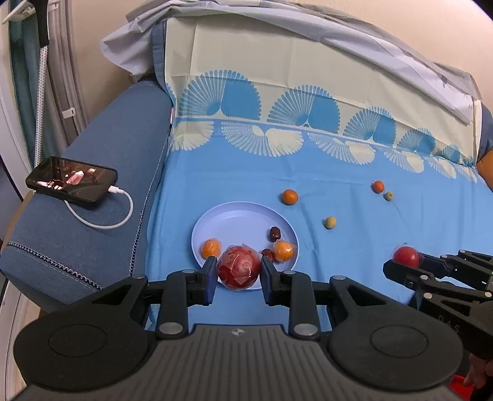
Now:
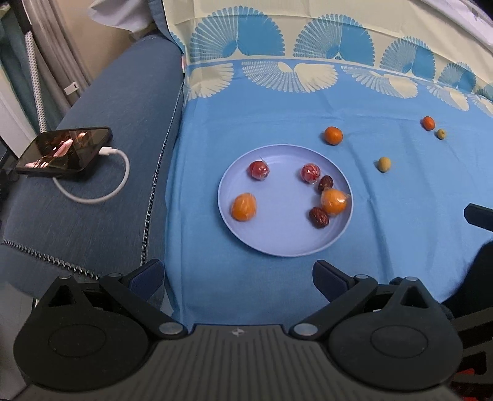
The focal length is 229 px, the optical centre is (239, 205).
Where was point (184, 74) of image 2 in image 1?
[171, 125]
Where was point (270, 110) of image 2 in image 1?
[239, 170]
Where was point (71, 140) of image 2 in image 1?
[82, 173]
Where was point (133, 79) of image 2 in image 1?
[132, 126]
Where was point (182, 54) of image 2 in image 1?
[173, 106]
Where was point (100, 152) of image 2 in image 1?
[109, 189]
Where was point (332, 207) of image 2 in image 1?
[280, 254]
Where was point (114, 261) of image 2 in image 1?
[110, 276]
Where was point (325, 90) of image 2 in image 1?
[289, 156]
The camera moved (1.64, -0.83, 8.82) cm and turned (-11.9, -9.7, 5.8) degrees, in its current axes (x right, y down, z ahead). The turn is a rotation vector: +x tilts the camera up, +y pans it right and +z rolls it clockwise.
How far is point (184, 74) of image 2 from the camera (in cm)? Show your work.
In image 1: (171, 125)
Lens distortion: too large to triangulate
Depth by eye ≈ 54.0 cm
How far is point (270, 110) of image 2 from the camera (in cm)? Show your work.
In image 1: (239, 170)
Lens distortion: too large to triangulate
Depth by eye ≈ 48.3 cm
